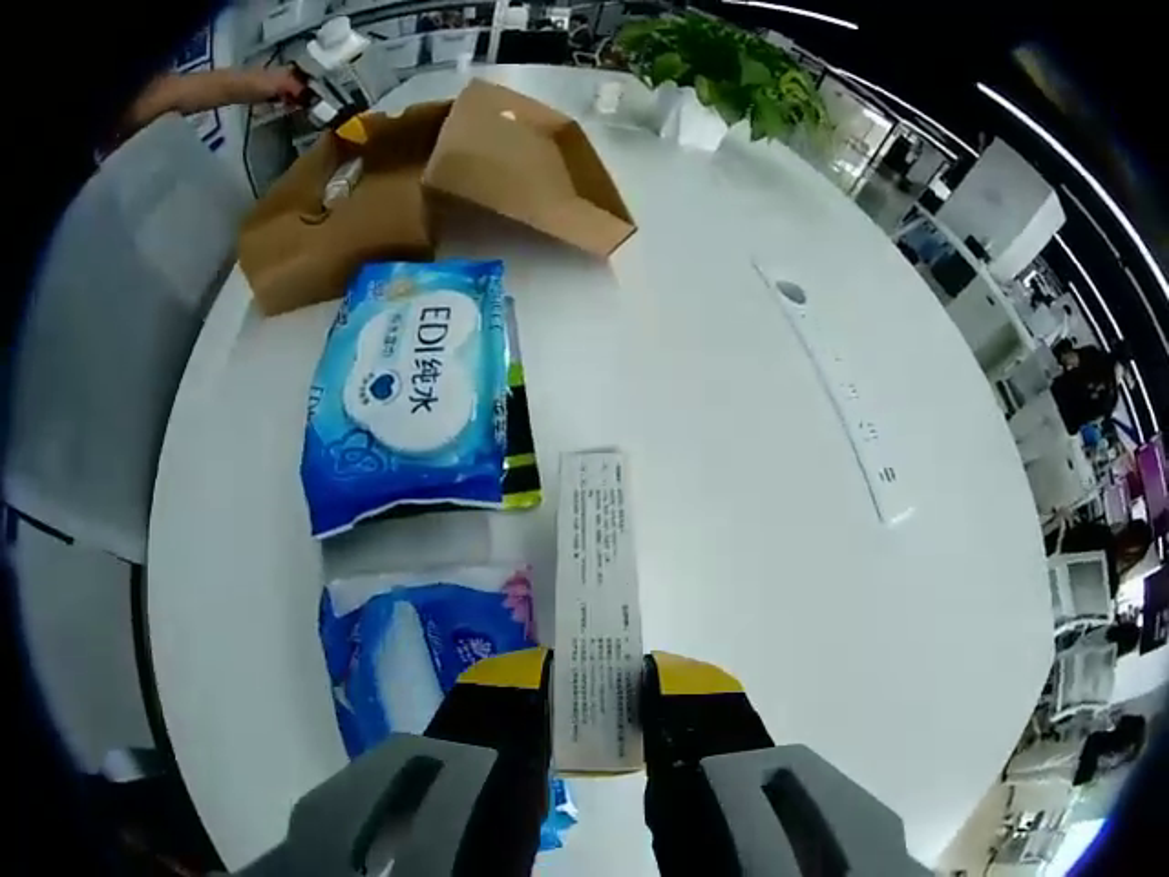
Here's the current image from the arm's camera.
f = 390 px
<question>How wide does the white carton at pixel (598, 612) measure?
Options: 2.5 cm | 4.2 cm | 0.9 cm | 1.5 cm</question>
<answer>2.5 cm</answer>
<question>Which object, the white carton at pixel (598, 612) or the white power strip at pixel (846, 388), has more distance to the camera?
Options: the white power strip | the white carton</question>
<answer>the white power strip</answer>
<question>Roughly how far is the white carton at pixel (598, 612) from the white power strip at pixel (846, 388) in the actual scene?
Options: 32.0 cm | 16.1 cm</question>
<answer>32.0 cm</answer>
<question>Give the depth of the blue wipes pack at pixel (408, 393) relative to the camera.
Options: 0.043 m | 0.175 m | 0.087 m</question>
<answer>0.175 m</answer>
